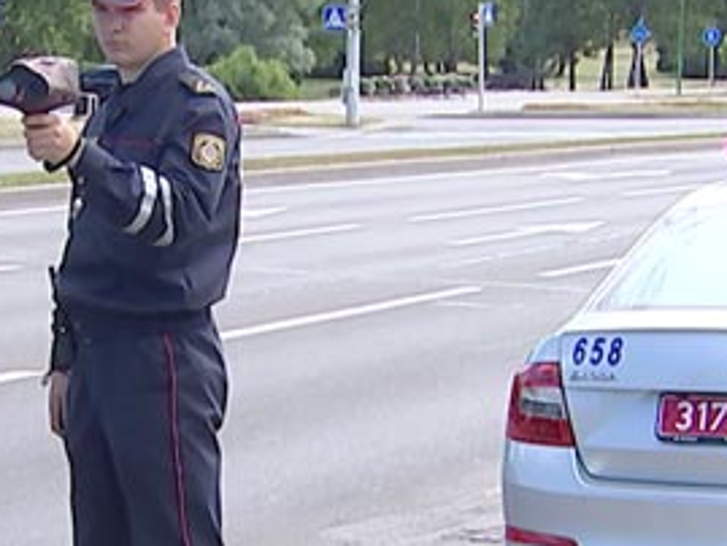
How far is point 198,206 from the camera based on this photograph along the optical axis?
5.22m

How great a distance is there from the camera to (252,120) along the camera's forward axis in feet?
191

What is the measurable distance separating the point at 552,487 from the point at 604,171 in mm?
31051

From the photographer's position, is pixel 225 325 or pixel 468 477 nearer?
pixel 468 477

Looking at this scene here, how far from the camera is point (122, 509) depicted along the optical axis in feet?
17.9

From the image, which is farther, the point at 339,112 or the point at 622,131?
the point at 339,112

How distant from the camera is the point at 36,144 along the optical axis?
4944mm

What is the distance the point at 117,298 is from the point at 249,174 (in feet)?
91.5

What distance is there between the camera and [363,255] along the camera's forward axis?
2157 centimetres

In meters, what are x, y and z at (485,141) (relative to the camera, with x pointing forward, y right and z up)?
(46.44, 2.39, 2.57)

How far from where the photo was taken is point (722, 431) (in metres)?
6.50

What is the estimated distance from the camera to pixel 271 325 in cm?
1597

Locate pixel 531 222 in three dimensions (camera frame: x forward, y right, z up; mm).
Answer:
(26088, 1848, 551)

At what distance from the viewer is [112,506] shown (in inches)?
215

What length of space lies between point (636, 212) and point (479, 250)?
5.85 meters

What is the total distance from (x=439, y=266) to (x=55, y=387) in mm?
15146

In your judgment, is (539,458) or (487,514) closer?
(539,458)

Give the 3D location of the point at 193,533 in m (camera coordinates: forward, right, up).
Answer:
(5.39, -0.39, -0.59)

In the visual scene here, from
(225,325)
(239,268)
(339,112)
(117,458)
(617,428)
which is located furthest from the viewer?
(339,112)

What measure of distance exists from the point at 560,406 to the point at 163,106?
1963mm

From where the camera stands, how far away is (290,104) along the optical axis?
236 feet

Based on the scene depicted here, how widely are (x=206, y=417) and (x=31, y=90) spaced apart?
92 centimetres

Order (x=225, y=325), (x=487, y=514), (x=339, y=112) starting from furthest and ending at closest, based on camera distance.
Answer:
(x=339, y=112), (x=225, y=325), (x=487, y=514)
